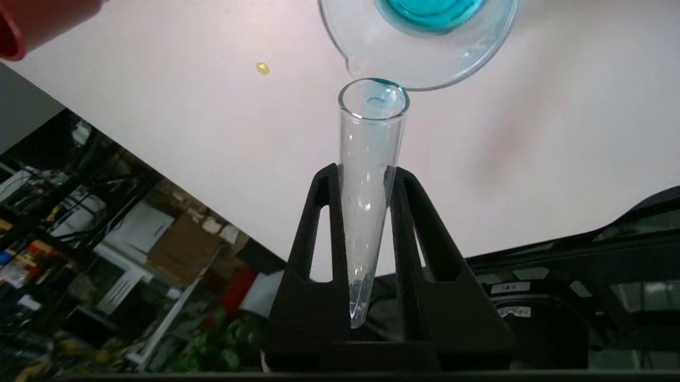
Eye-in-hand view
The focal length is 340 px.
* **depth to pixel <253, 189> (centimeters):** 41
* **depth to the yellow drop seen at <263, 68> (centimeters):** 26
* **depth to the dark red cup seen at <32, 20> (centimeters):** 20
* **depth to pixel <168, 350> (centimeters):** 260
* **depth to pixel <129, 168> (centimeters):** 232
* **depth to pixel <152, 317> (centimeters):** 247
